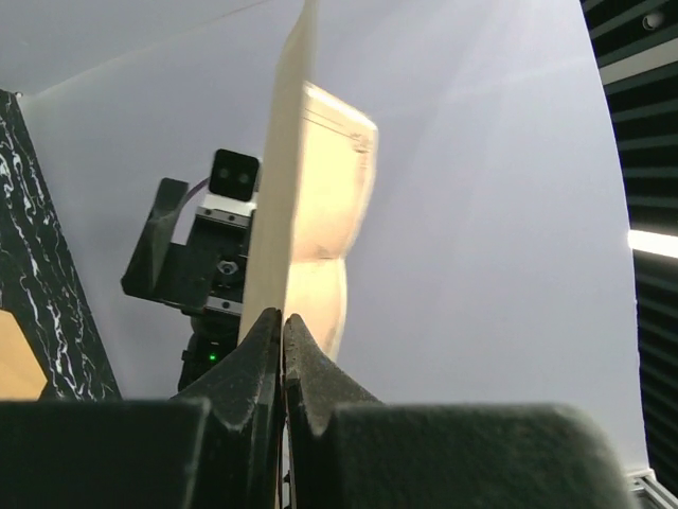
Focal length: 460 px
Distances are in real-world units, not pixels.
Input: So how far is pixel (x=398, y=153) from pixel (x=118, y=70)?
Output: Around 52.6 cm, point to point.
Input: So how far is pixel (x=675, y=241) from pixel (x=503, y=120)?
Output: Around 218.1 cm, point to point.
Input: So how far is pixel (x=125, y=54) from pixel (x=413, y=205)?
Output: Around 57.7 cm, point to point.
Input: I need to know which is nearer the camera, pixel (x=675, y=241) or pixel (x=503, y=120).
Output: Going with pixel (x=503, y=120).
